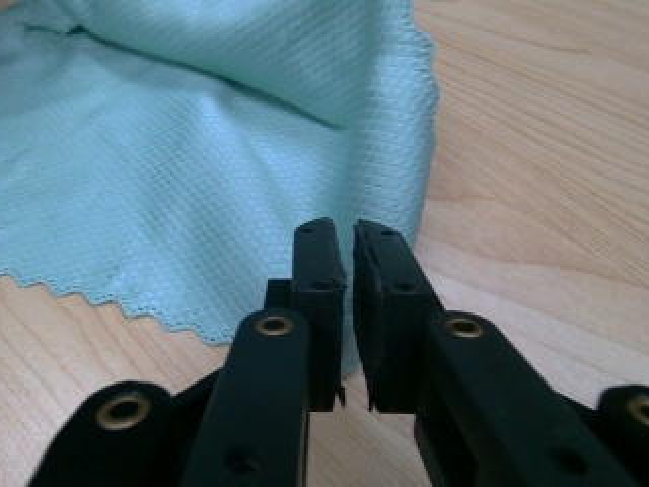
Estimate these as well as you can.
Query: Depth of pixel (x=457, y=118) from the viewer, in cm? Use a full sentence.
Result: Pixel (x=457, y=118) lies at roughly 17.7cm from the camera.
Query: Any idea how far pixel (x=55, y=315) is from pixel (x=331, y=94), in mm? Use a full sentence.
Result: A string stretched from pixel (x=55, y=315) to pixel (x=331, y=94) would measure 120mm.
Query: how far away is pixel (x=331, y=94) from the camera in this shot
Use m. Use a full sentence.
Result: Pixel (x=331, y=94) sits 0.162m from the camera.
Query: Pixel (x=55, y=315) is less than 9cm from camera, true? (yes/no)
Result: No.
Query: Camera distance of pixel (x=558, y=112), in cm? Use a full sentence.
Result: Measured from the camera, pixel (x=558, y=112) is 17.9cm away.
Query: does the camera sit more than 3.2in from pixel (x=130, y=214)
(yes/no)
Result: Yes.
